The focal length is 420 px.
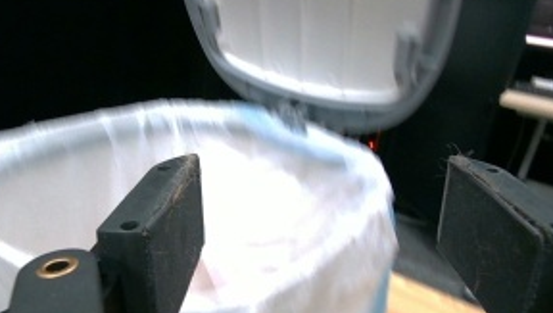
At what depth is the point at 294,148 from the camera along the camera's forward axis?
288mm

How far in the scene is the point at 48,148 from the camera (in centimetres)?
25.0

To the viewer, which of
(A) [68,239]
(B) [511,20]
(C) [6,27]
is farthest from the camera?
(B) [511,20]

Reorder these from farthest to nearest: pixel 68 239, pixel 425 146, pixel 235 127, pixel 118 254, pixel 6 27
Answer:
pixel 425 146, pixel 6 27, pixel 235 127, pixel 68 239, pixel 118 254

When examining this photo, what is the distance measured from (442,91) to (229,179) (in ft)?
4.642

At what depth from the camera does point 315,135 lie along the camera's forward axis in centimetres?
28.7

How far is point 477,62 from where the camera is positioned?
4.813 ft

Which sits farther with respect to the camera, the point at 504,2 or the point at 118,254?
the point at 504,2

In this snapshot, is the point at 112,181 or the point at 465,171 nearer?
the point at 465,171

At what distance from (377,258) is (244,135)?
149 mm

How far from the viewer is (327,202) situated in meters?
0.272

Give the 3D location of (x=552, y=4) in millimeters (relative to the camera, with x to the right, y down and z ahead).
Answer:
(984, -541, 1473)

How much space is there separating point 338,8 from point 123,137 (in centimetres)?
16.4

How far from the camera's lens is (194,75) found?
152.7cm

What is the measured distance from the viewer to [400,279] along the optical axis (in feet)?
1.766

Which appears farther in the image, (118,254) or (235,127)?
(235,127)

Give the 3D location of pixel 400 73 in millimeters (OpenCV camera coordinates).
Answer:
(72, -48, 244)

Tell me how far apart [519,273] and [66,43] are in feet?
4.081

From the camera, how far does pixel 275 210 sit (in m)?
0.305

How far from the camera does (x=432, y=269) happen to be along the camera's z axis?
1.731 metres

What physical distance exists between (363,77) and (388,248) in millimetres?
112

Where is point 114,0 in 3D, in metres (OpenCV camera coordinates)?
(-0.454, -0.435, 1.192)

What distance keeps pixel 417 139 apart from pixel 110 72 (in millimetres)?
1127
